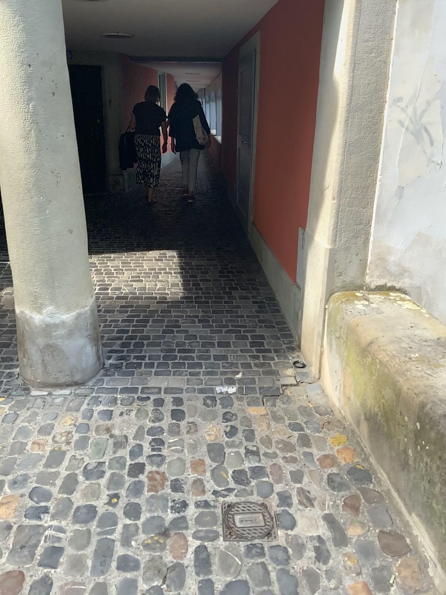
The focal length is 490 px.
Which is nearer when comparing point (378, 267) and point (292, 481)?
point (292, 481)

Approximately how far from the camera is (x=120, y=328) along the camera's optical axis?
3.38 meters

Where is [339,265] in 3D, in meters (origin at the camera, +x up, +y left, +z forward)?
(0.14, -0.62, 2.60)

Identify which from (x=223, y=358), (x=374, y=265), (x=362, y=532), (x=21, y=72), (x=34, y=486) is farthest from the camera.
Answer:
(x=223, y=358)

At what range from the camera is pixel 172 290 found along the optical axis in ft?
13.3

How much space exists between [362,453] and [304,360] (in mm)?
893

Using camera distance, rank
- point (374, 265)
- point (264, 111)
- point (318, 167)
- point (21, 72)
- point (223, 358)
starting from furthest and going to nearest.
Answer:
point (264, 111)
point (223, 358)
point (318, 167)
point (374, 265)
point (21, 72)

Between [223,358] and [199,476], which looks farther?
[223,358]

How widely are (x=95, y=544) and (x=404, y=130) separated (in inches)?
87.5

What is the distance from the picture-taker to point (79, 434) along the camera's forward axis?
2326mm

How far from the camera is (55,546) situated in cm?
175

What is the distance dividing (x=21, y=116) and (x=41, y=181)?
298 mm

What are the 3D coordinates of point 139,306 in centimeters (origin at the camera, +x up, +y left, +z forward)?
(-12, 62, 373)

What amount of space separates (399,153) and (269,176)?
206 centimetres

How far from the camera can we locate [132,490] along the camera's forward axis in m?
2.01

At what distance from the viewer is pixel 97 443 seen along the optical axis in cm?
227

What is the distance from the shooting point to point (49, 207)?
2.38m

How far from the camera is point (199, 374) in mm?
2875

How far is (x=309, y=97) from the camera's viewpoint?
9.85 feet

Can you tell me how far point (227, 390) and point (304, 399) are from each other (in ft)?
1.38

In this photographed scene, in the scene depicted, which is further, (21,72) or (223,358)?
(223,358)

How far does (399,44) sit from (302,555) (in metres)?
2.18

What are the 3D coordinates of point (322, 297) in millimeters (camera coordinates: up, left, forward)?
(-35, -543, 2656)
